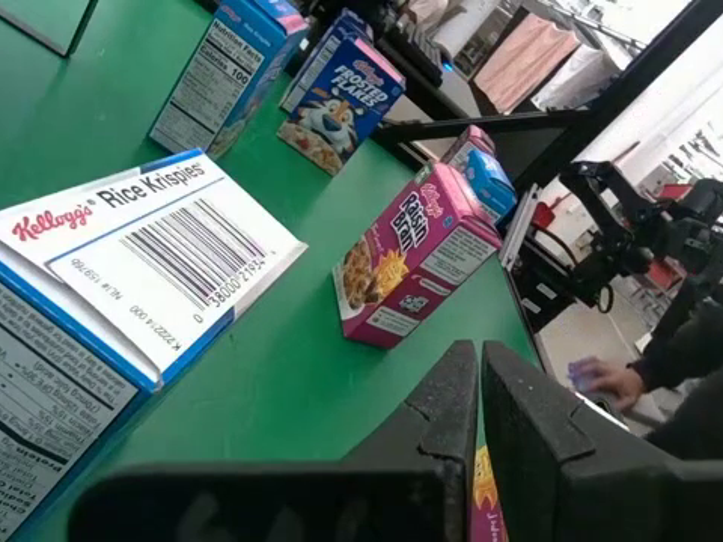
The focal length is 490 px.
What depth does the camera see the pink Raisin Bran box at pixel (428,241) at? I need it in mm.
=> approximately 307 millimeters
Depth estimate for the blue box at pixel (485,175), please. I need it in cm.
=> approximately 44.8 centimeters
